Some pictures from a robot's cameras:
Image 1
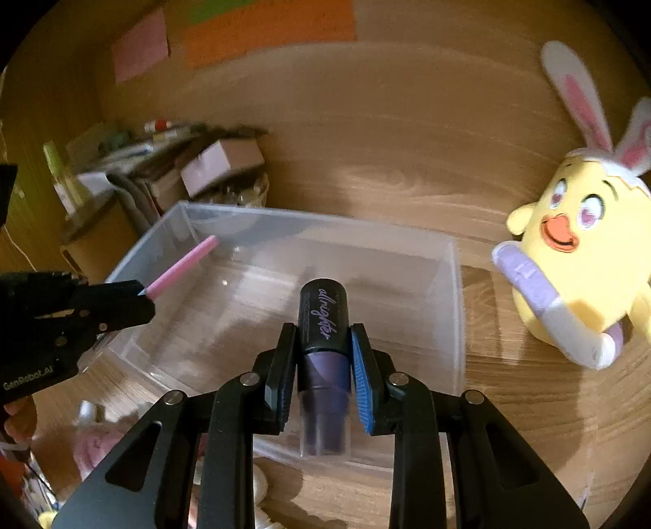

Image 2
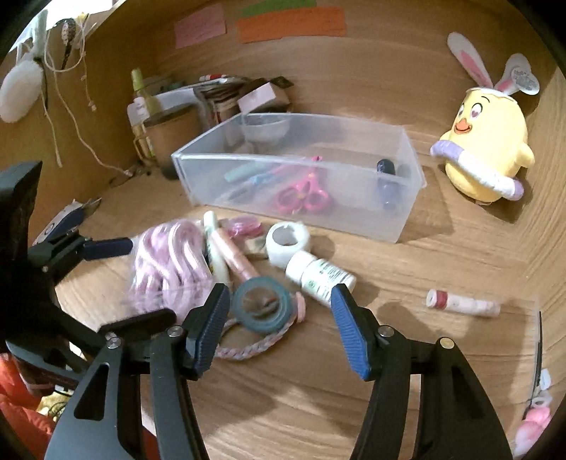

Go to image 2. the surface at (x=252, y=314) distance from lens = 15 cm
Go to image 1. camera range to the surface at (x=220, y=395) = 7 cm
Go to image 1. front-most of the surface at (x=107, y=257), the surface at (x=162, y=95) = the surface at (x=107, y=257)
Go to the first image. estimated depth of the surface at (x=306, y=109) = 23 cm
